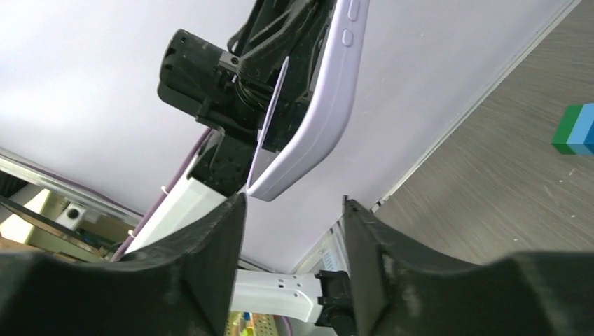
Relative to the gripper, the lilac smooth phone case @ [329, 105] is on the right.
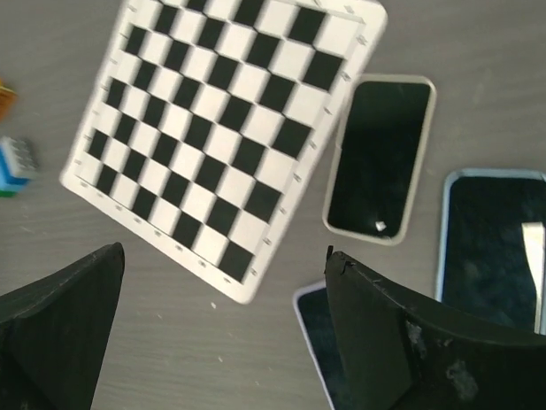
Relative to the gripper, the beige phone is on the right.
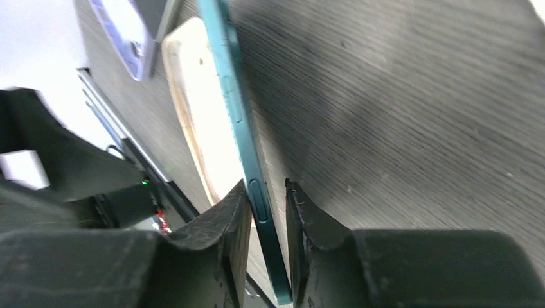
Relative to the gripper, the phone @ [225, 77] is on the left.
